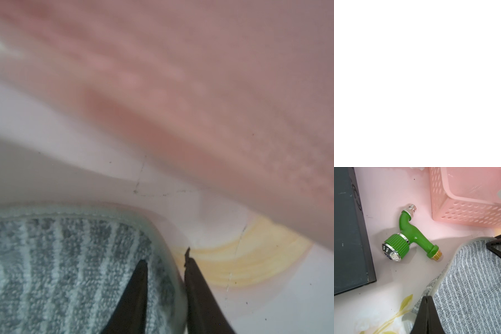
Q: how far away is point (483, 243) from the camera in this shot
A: ~19 cm
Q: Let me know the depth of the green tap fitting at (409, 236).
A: ~16 cm
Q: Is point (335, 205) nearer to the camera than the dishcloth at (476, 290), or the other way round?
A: point (335, 205)
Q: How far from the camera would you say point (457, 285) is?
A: ~18 cm
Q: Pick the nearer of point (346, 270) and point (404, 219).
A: point (346, 270)
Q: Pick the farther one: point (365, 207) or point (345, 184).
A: point (365, 207)
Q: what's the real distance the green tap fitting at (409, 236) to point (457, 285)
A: ~13 cm
